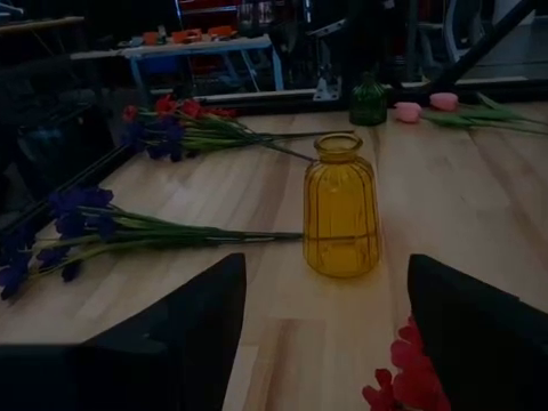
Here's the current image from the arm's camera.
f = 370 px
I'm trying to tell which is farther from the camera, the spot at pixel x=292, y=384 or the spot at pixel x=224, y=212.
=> the spot at pixel x=224, y=212
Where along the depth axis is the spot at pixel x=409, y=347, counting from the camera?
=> 23.2 centimetres
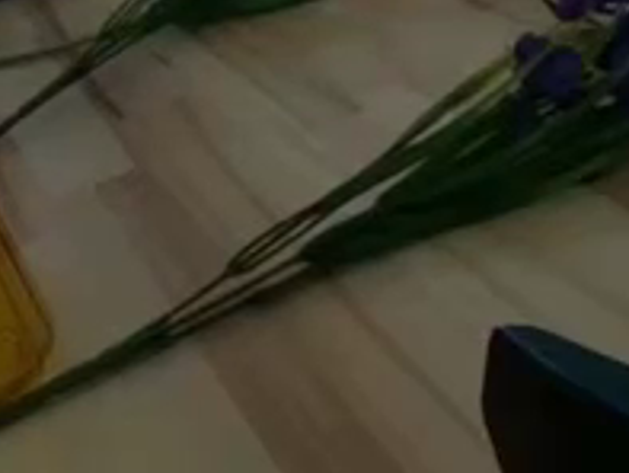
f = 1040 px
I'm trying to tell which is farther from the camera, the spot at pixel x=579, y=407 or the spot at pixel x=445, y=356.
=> the spot at pixel x=445, y=356
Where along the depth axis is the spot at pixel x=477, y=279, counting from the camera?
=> 35.3 centimetres
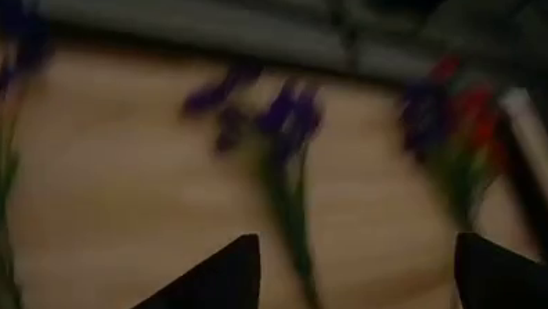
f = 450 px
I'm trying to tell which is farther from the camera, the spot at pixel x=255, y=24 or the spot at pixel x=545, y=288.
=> the spot at pixel x=255, y=24
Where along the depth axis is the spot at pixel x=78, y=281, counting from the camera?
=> 32.1 centimetres
